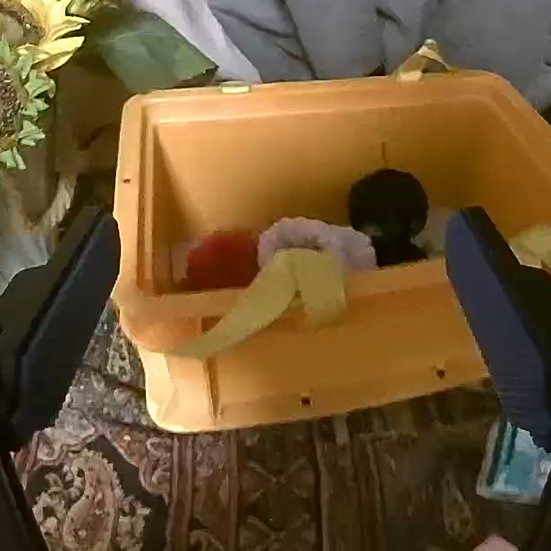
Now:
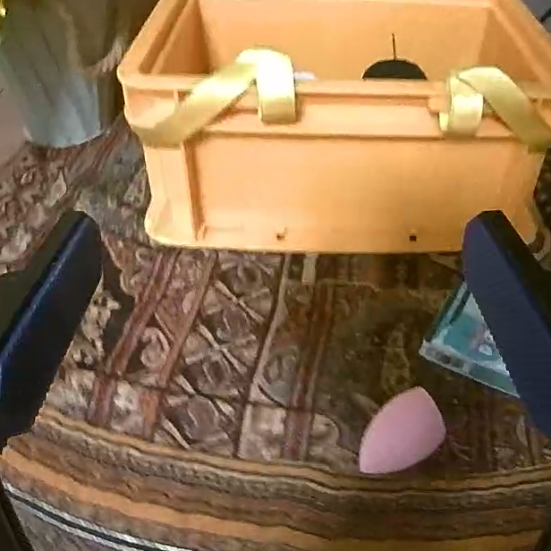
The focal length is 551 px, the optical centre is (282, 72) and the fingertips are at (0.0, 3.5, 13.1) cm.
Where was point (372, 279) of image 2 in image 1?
[407, 425]
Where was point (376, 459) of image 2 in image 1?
out of view
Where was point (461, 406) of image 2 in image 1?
[524, 530]
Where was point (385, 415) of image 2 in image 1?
out of view
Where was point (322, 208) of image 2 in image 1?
[349, 369]
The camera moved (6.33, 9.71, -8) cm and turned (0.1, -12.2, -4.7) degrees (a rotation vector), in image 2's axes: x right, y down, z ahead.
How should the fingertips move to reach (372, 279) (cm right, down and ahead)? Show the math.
In image 1: (407, 425)
Lens distortion: too large to triangulate
Estimated depth ≈ 36.1 cm
Right of the camera ≈ 6.3 cm
Down from the camera ≈ 14.4 cm
From the fingertips = (right, down, depth) - fingertips = (6.3, 14.4, 36.1) - (0.0, 3.5, 13.1) = (6.3, 10.9, 23.0) cm
Between the fingers? no
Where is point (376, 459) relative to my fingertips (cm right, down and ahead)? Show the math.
In image 1: out of view, so can't triangulate
Estimated depth ≈ 22.7 cm
Right of the camera ≈ 4.8 cm
Down from the camera ≈ 19.7 cm
From the fingertips = (right, down, depth) - fingertips = (4.8, 19.7, 22.7) - (0.0, 3.5, 13.1) = (4.8, 16.2, 9.6) cm
Between the fingers? no
